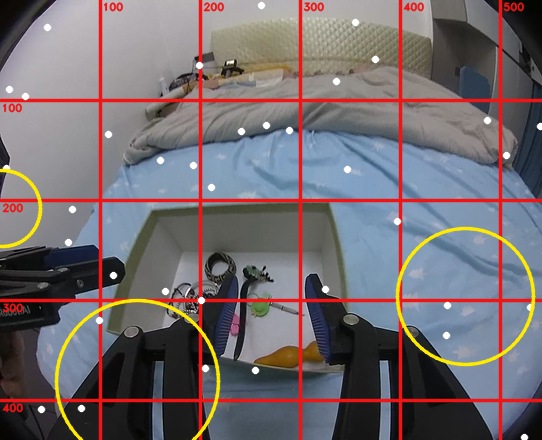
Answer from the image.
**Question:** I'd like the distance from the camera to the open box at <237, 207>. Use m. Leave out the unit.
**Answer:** 0.245

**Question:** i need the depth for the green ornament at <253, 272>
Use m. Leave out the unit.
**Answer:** 0.285

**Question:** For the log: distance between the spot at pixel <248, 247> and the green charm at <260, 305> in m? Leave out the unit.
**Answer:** 0.088

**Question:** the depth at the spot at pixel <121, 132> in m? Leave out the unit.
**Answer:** 0.965

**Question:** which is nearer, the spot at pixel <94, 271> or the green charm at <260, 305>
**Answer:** spot at pixel <94, 271>

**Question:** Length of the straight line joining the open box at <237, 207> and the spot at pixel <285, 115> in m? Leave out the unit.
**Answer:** 0.421

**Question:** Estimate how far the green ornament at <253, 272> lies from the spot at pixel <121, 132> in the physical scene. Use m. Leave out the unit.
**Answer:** 1.316

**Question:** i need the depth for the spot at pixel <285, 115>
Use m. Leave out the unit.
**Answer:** 0.535

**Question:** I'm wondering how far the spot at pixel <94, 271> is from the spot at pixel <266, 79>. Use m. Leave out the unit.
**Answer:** 1.319

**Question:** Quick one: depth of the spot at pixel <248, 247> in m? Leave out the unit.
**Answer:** 0.307

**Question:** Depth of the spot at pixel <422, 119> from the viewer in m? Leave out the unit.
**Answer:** 0.472

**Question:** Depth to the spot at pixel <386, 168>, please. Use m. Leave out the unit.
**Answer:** 0.411

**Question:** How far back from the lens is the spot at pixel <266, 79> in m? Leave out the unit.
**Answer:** 1.039

